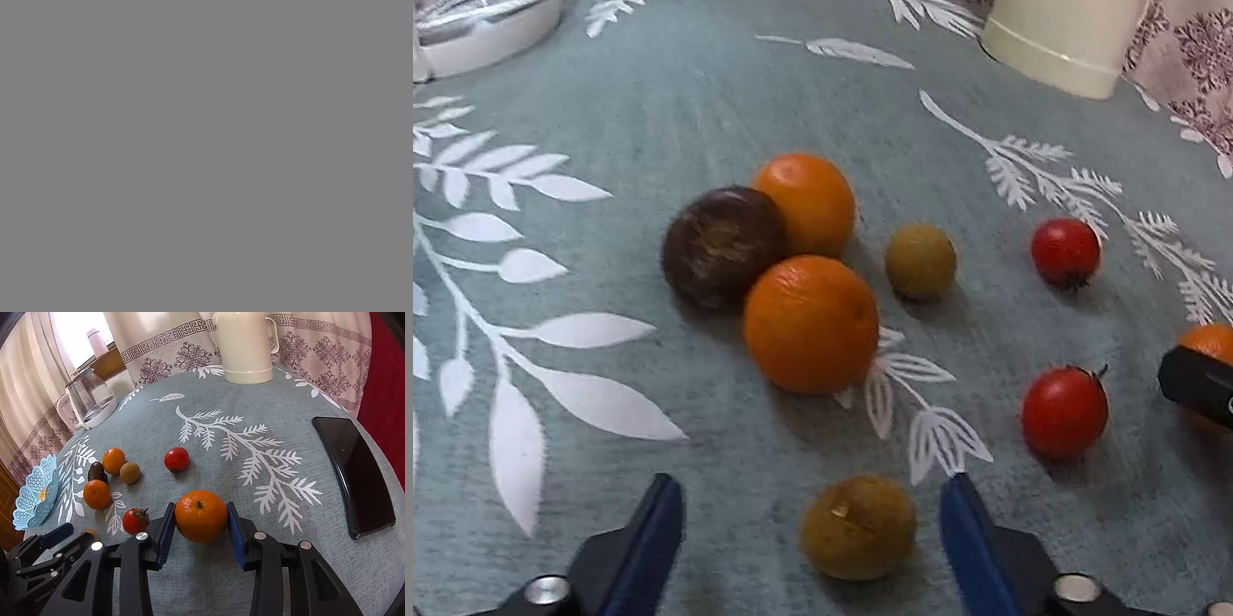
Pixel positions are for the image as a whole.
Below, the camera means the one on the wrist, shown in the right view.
I'd like the distance from the camera to the tomato @ column 1063, row 412. No need to be exact. 6 in
Can you estimate how wide the small brown fruit @ column 858, row 526 actually is? No need to be exact. 1 in
Any idea how far the dark fruit @ column 723, row 247 is from the tomato @ column 1063, row 412? No need to be exact. 5 in
